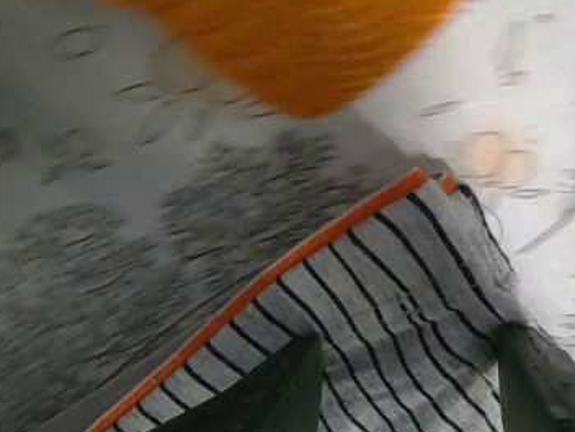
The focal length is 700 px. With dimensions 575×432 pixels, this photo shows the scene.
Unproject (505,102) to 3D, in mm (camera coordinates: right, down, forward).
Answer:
(43, -23, 136)

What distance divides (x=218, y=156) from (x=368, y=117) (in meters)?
0.030

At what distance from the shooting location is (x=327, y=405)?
164mm

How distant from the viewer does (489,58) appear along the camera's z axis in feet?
0.435

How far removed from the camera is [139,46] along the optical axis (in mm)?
131

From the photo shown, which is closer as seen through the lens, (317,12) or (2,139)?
(317,12)

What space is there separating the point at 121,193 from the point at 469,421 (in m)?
0.097

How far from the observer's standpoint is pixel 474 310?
0.154 metres

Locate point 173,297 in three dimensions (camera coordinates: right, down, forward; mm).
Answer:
(-22, 17, 150)

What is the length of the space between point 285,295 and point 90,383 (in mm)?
46

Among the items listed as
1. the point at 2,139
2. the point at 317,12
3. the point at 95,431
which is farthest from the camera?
the point at 95,431

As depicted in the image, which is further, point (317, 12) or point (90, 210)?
point (90, 210)

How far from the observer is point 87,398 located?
15.9cm

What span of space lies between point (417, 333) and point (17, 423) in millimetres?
88

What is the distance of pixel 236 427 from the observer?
89 mm

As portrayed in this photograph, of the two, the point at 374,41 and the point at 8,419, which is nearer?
the point at 374,41

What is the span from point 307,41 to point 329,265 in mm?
65

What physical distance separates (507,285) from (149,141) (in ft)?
0.265

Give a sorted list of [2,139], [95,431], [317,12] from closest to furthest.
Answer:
[317,12], [2,139], [95,431]

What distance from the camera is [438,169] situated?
5.57 inches

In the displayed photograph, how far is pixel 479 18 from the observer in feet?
0.425

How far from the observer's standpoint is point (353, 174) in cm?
14.1

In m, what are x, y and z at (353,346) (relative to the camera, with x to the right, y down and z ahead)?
(0.015, 0.029, 0.157)
